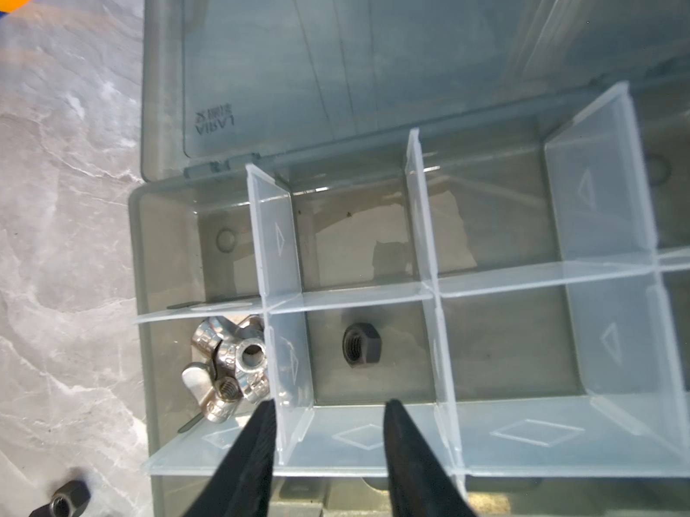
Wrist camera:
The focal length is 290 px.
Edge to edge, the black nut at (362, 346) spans 0.9 inches.
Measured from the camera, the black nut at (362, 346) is 6.6 inches away.
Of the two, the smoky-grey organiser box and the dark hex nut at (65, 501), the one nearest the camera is the smoky-grey organiser box.
